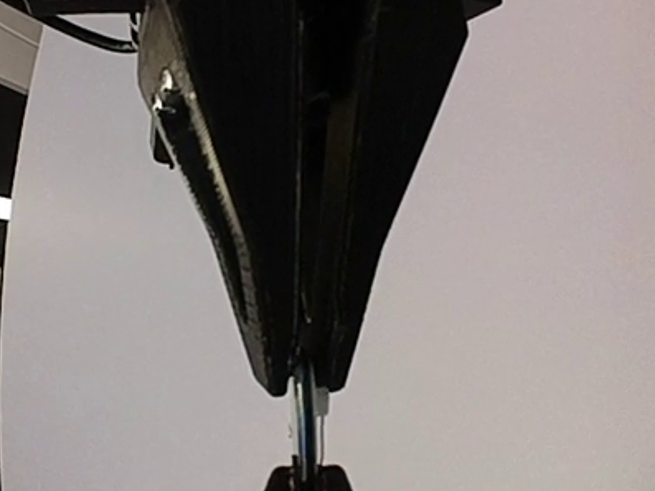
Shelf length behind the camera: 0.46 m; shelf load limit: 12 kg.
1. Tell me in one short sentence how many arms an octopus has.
An octopus has eight arms.
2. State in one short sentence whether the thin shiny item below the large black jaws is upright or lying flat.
The thin shiny item is upright.
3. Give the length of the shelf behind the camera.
0.46 m
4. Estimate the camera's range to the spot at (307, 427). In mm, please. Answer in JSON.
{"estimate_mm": 97}
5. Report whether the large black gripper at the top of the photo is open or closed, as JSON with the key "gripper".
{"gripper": "closed"}
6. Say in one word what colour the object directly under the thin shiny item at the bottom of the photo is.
Black
